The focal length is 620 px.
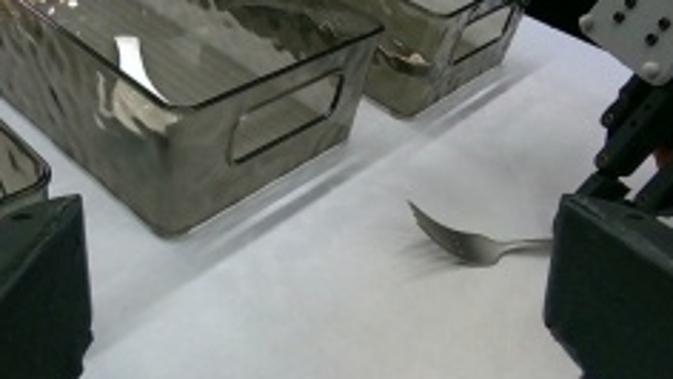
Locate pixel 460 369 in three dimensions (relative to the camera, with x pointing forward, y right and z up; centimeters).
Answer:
(27.6, 5.3, -7.8)

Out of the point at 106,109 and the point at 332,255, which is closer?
the point at 106,109

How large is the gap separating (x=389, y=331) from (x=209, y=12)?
10.36 inches

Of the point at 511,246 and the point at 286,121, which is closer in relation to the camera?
the point at 511,246

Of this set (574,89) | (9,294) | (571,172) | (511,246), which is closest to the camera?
(9,294)

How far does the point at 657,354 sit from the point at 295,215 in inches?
10.11

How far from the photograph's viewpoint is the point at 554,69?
1.741ft

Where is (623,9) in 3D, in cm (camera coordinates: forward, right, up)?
(27.5, 12.1, 7.6)

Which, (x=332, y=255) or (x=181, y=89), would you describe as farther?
(x=181, y=89)

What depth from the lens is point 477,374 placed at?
10.83 inches

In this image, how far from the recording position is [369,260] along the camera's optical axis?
0.31 meters

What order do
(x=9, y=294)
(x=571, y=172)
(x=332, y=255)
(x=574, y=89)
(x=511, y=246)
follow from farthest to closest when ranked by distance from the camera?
(x=574, y=89) > (x=571, y=172) > (x=511, y=246) > (x=332, y=255) > (x=9, y=294)

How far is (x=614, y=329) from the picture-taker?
84 mm

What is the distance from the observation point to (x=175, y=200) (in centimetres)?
27.6

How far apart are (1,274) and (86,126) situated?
9.47 inches

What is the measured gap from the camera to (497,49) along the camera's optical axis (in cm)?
48.4

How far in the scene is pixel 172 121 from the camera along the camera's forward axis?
0.25 m

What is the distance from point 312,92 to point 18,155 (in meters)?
0.21

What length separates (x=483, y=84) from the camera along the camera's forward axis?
487mm

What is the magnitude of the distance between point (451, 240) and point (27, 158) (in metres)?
0.21

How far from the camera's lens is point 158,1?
17.92 inches

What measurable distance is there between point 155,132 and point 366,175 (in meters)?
0.14

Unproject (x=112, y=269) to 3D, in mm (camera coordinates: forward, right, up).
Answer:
(272, -102, -36)
